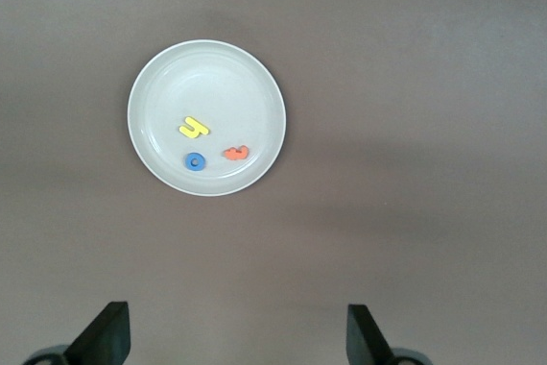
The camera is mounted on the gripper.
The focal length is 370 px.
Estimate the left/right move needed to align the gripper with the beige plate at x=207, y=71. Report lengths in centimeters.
left: 6
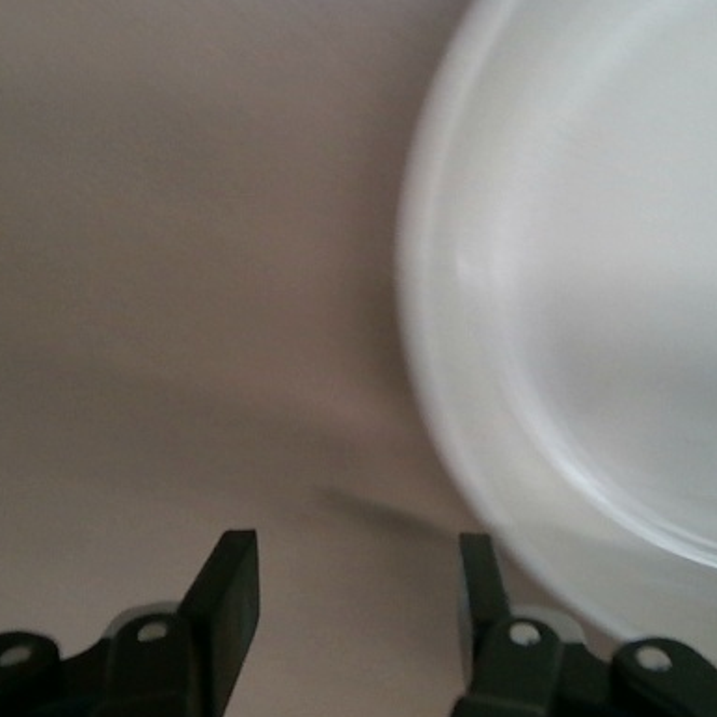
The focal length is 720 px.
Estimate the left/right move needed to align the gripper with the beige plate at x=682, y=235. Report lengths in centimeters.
right: 7
